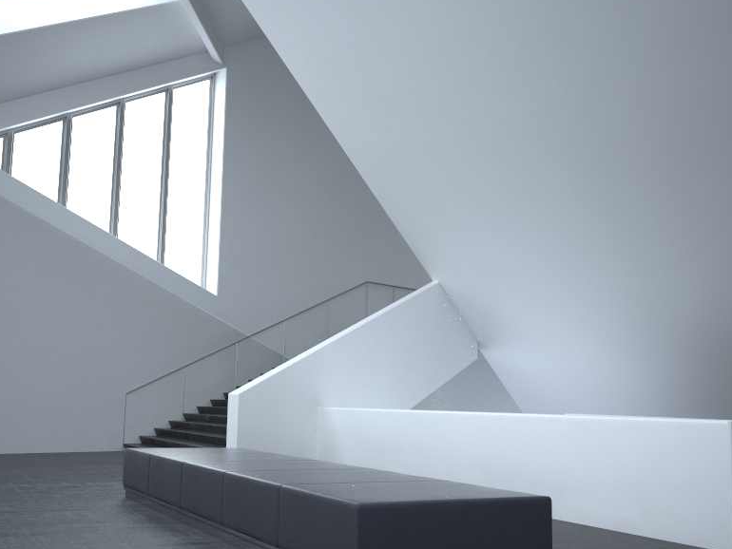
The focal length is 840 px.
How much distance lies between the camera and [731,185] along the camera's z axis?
8.77 m

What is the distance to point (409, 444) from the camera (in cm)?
1149

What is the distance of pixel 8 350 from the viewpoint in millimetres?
16803

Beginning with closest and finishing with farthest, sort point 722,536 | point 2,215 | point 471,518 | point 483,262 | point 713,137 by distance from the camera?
point 471,518 < point 722,536 < point 713,137 < point 483,262 < point 2,215

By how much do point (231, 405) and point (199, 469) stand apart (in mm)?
5229

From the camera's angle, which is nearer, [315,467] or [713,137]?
[315,467]

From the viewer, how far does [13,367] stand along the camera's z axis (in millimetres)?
16857

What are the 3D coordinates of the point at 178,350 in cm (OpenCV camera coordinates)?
(-441, 177, 1964)

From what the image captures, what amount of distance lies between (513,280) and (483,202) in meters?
2.08

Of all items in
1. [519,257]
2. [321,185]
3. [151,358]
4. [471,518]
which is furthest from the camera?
[321,185]

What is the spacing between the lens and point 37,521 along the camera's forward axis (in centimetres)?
765

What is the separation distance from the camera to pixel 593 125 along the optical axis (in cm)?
963

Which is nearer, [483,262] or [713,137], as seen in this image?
[713,137]

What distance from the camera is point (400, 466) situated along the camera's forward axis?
11.6 metres

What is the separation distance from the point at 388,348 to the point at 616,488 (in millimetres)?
7987

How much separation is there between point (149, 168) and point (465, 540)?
16.6 metres

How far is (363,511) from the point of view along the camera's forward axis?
16.3 ft

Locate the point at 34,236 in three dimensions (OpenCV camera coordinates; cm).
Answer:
(-693, -79, 1744)

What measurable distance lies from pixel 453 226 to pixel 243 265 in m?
8.04

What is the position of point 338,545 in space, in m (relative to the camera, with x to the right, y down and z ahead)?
(-0.17, 1.65, 5.10)

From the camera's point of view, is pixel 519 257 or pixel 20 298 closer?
pixel 519 257

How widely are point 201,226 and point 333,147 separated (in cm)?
484

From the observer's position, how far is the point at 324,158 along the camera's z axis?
77.5 feet
